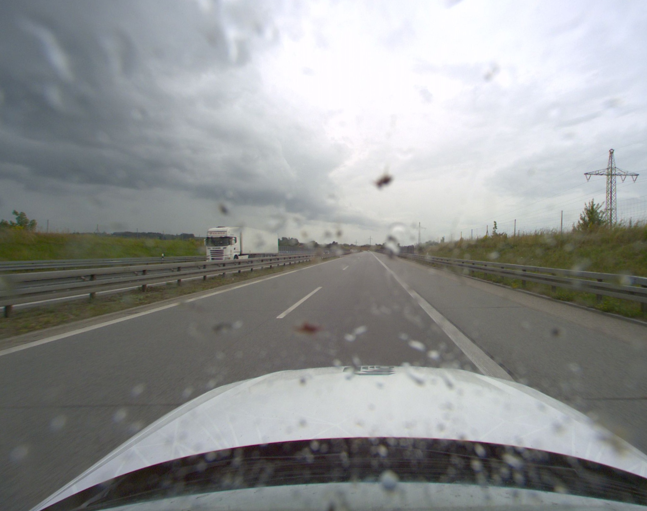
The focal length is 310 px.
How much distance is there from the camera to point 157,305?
1029cm

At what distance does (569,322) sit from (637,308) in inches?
86.6

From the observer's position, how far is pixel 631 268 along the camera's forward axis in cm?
831

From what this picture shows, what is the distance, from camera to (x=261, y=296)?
10.9 meters

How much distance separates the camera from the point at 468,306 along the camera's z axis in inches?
308

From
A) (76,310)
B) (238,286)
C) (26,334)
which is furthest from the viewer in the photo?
(238,286)

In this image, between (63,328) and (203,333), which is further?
(63,328)

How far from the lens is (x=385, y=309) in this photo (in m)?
7.88

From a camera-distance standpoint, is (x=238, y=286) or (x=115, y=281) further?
(x=238, y=286)

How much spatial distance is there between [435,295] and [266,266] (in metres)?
18.2

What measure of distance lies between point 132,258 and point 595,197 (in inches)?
1538

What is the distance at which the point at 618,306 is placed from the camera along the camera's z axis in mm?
6379

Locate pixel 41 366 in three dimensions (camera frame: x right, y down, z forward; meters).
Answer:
(-3.77, 1.49, 4.86)

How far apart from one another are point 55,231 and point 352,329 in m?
33.4

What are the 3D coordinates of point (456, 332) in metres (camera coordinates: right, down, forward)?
(2.44, 1.38, 5.44)

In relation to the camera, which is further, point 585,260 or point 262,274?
point 262,274

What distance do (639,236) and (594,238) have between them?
2.17m

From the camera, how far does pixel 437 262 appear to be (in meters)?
25.3

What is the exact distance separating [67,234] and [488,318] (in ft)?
114

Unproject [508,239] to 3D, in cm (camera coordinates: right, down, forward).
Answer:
(1298, -106, 2023)

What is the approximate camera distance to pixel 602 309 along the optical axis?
265 inches

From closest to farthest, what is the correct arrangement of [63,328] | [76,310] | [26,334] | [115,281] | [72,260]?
[26,334], [63,328], [76,310], [115,281], [72,260]

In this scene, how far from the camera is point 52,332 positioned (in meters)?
7.19
